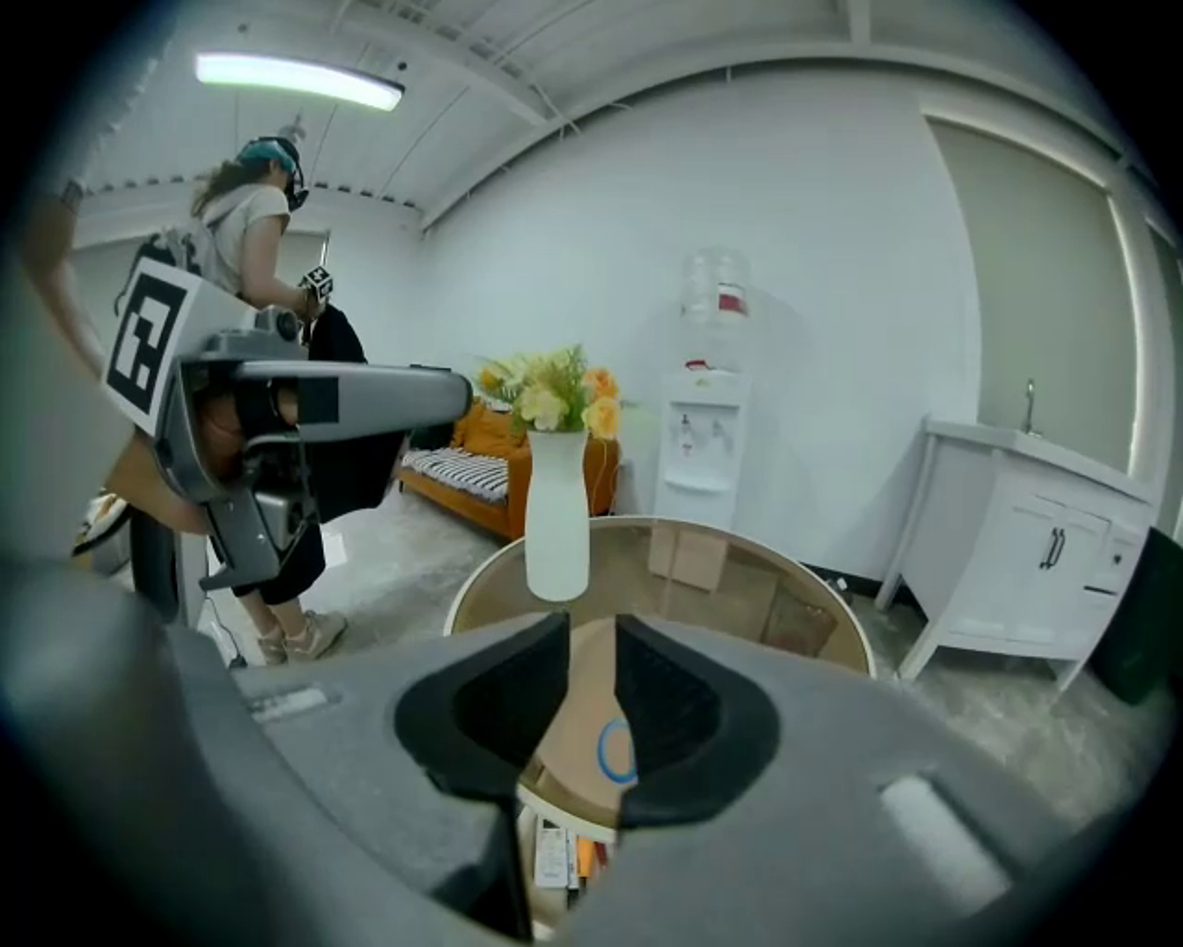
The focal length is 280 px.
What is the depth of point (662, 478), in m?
1.066
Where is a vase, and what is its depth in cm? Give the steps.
Pixel: (557, 502)
Endpoints: (525, 516), (588, 516)
Span in the image = 588 − 525 = 63 px
Real span ≈ 8.4 cm
Depth = focal length × real span / span in the image = 280 × 8.4 / 63 = 37.3 cm
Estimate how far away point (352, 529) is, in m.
1.379
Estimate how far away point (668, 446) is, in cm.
105.0
